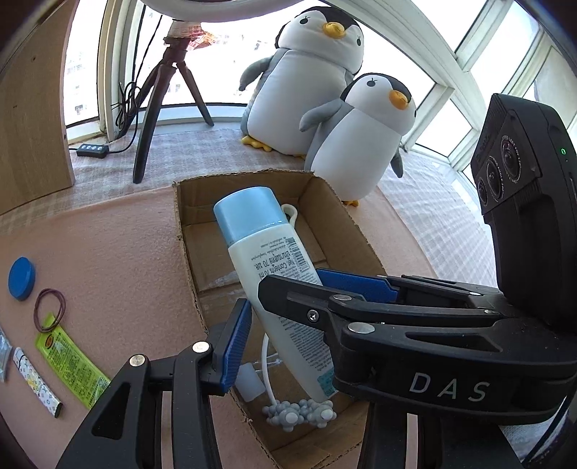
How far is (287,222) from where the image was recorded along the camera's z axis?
0.13 m

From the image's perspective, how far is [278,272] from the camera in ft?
0.38

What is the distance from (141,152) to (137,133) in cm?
11.6

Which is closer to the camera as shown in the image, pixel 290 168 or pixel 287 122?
pixel 287 122

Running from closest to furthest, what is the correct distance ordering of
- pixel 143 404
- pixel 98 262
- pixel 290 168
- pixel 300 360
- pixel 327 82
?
pixel 143 404 < pixel 300 360 < pixel 98 262 < pixel 327 82 < pixel 290 168

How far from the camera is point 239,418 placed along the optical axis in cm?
14.4

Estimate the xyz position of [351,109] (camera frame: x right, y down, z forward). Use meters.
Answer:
(0.078, -0.176, 0.239)

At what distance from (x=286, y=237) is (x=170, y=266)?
0.14 m

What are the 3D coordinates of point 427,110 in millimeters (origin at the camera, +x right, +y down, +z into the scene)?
(484, -479, 567)

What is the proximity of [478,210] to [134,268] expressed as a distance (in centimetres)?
132.7

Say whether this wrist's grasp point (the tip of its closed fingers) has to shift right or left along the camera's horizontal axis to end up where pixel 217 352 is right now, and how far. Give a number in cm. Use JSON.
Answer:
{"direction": "left", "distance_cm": 2.7}

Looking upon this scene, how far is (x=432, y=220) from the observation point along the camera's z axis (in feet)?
1.55

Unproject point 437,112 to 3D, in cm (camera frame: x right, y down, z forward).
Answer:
(53.1, -47.9, 55.9)

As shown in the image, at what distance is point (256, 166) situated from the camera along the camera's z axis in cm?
33.0

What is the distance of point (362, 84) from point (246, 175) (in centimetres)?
18.9

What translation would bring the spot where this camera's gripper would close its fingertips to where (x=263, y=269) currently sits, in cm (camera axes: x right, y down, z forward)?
(-1.4, -2.3, -1.5)

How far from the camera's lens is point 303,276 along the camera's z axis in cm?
12.0

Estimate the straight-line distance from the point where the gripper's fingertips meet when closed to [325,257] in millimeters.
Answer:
143

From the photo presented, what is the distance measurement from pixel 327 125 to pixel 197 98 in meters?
0.21

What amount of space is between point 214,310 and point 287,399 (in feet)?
0.35

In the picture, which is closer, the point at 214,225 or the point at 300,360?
the point at 300,360

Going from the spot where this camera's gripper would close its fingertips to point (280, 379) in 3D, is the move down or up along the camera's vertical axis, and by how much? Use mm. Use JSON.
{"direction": "down", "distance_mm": 84}

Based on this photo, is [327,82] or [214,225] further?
[327,82]

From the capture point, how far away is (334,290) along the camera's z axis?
88 millimetres

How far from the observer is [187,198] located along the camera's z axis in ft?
0.65

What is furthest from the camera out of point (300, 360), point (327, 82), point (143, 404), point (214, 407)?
point (327, 82)

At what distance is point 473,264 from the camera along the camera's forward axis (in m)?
0.46
